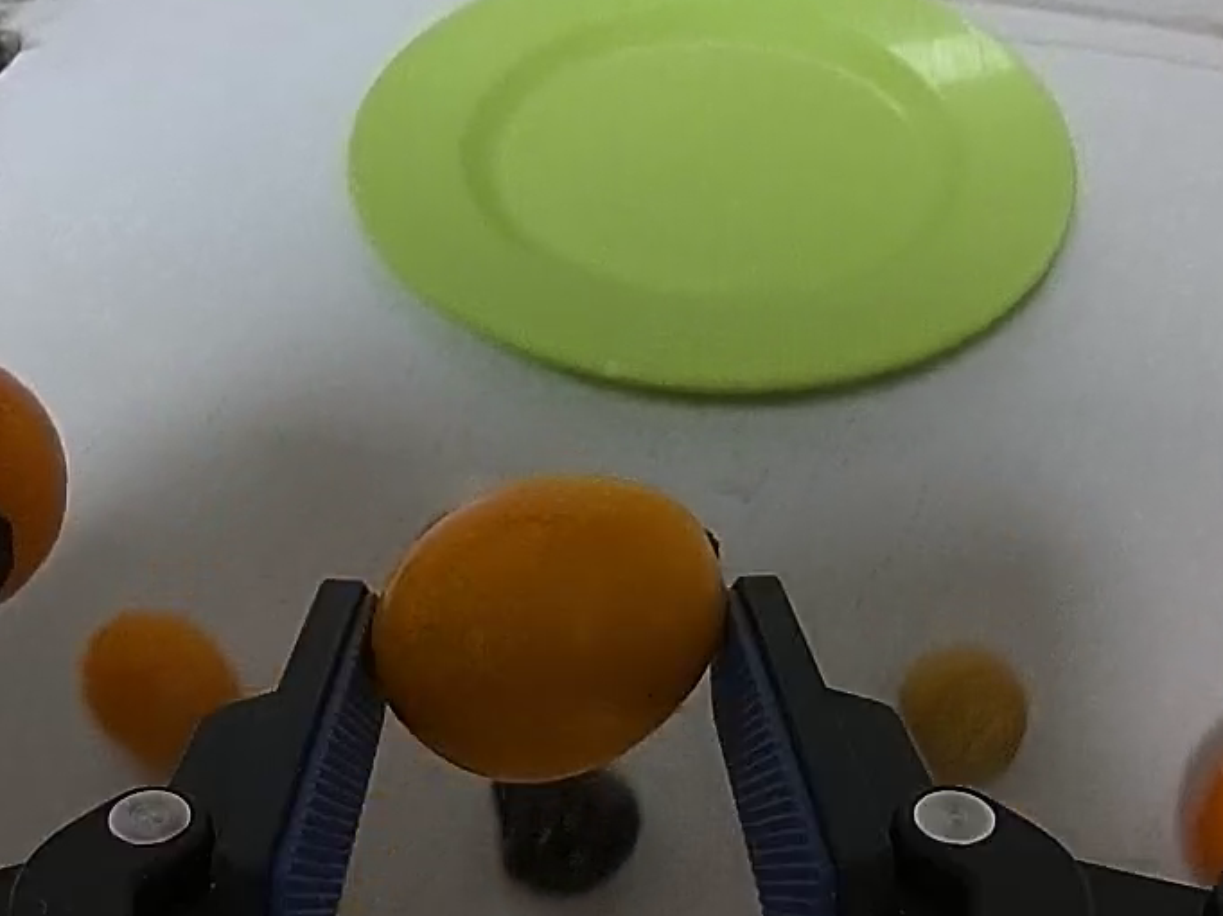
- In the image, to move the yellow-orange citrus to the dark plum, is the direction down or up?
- Down
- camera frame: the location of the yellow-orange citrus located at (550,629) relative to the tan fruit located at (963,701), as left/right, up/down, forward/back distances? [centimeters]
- 7.8 cm to the left, then 4.3 cm up, then 8.6 cm back
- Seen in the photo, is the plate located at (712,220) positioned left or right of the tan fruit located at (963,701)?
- Left
